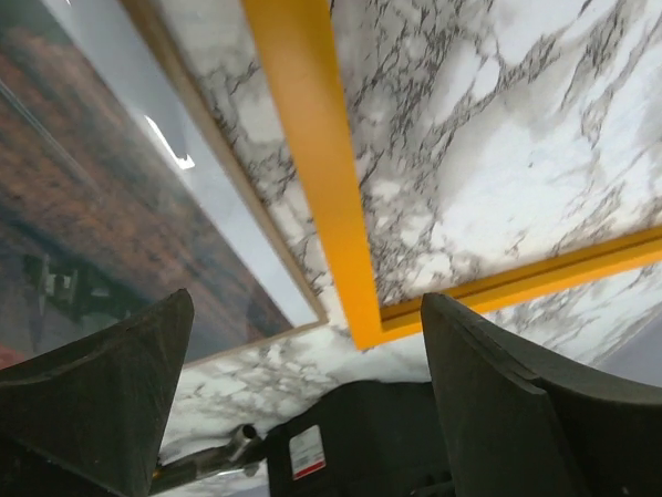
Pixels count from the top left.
<question>I'd like to know the distance between the spot at [462, 420] and the spot at [606, 245].
[A] 266 centimetres
[B] 25 centimetres
[C] 56 centimetres
[D] 121 centimetres</question>
<answer>B</answer>
<question>The spot at [533, 8] is how far from the spot at [211, 93]?
[A] 11 centimetres
[B] 19 centimetres</question>
<answer>A</answer>
<question>Work out how far the spot at [125, 378] is from the camera's viewpoint.
[A] 19 centimetres
[B] 10 centimetres
[C] 5 centimetres
[D] 3 centimetres</question>
<answer>B</answer>
